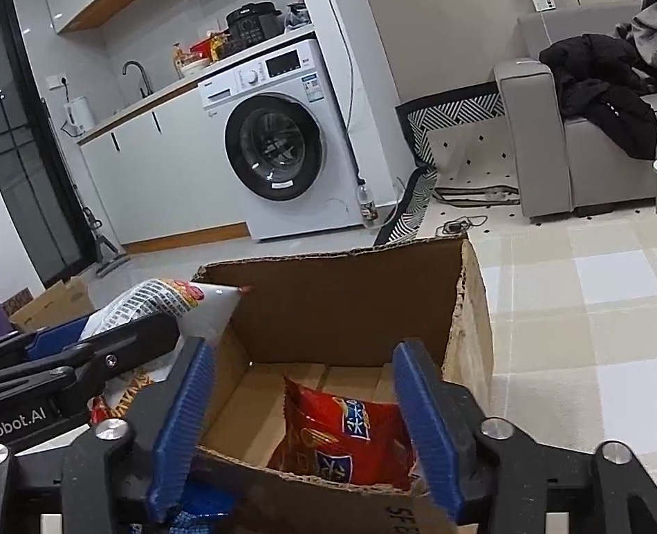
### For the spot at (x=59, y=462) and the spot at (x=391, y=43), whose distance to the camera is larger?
spot at (x=391, y=43)

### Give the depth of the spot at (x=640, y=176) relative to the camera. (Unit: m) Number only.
1.39

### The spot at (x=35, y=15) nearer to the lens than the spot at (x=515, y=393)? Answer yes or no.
no

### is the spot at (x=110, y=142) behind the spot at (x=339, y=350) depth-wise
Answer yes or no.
yes

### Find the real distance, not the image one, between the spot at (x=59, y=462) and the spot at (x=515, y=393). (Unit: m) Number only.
0.29

